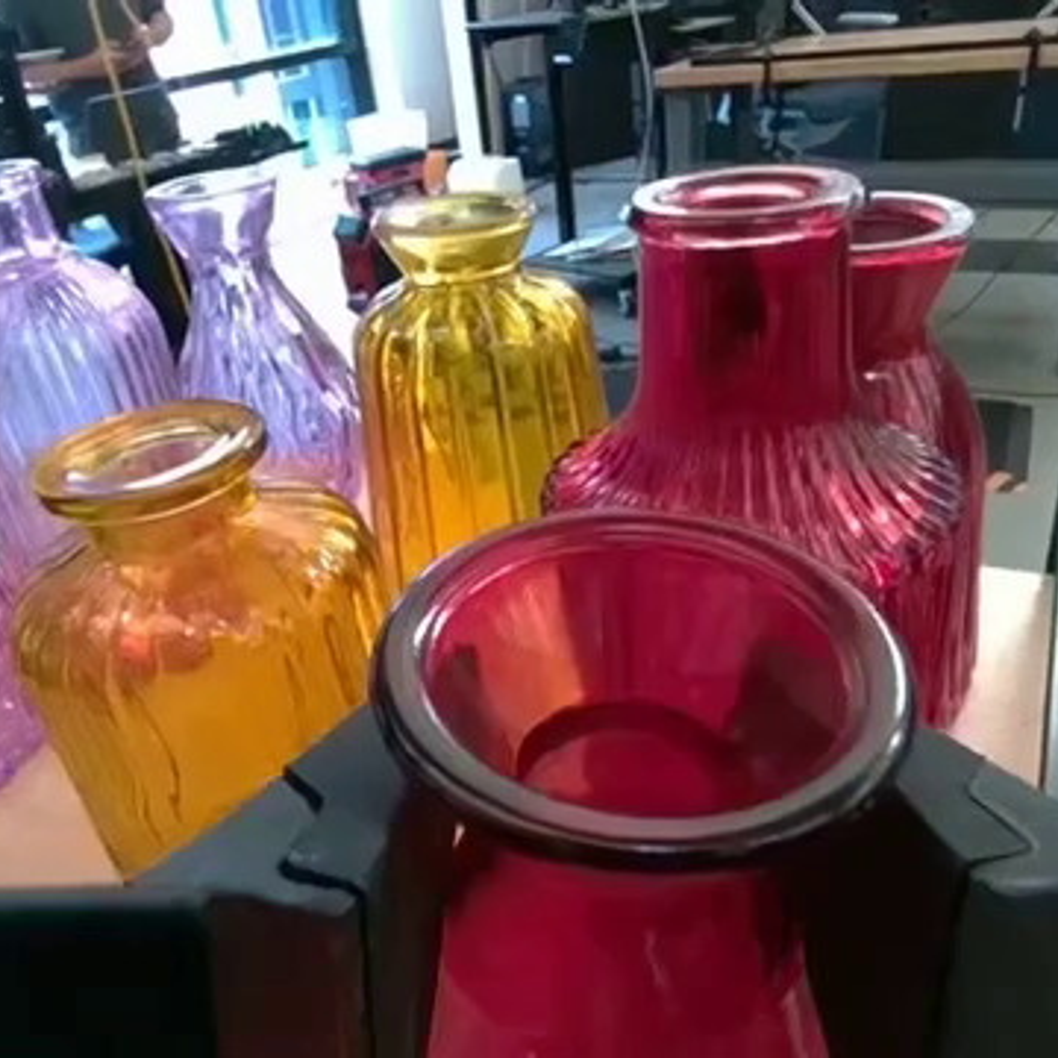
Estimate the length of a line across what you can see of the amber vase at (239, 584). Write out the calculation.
Real span ≈ 5.8 cm
Edges: (30, 692), (359, 523)
Span in the image = √((359 − 30)² + (692 − 523)²) = 370 px
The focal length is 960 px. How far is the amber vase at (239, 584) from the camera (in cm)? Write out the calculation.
Distance from the camera = focal length × real span / span in the image = 960 × 5.8 / 370 = 15.0 cm
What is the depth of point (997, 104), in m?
2.714
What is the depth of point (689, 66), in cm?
276.1
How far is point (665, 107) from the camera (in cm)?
297.7
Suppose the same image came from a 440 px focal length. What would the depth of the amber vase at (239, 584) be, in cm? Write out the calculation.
Distance from the camera = focal length × real span / span in the image = 440 × 5.8 / 370 = 6.9 cm
